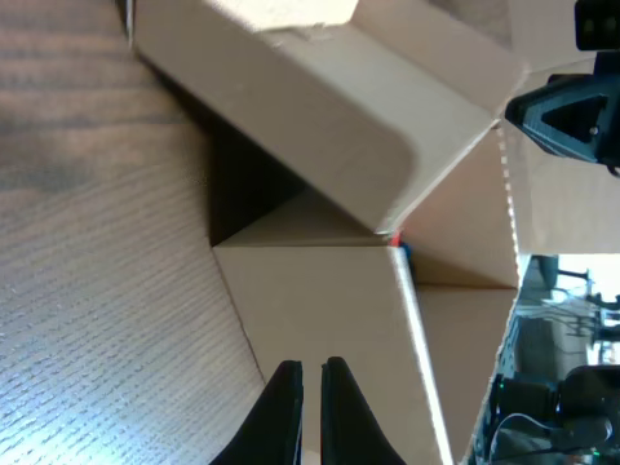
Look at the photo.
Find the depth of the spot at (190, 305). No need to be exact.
~8 in
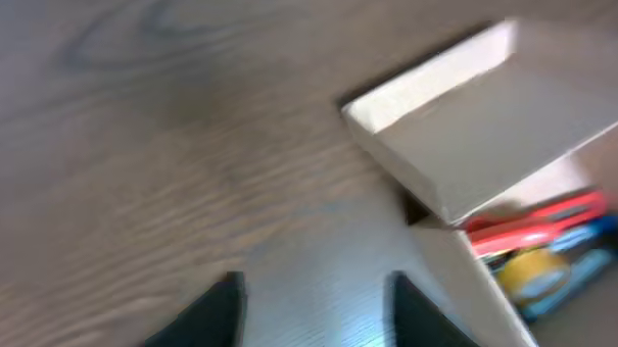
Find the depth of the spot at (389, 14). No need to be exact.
~14 in
